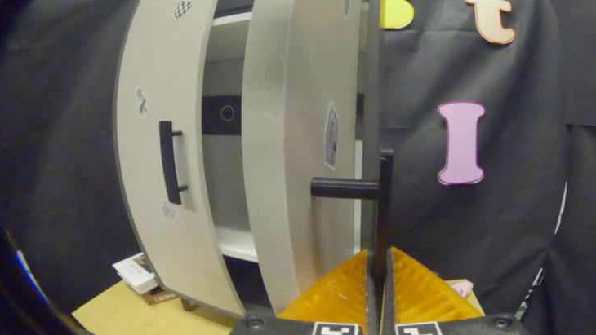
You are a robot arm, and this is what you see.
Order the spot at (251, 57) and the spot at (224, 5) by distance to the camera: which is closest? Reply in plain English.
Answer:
The nearer one is the spot at (251, 57).
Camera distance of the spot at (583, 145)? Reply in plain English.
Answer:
Estimated at 20.3 centimetres.
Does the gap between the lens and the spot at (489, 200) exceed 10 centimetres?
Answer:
yes
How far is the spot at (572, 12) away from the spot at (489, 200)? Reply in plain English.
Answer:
About 39.3 centimetres, straight-line.
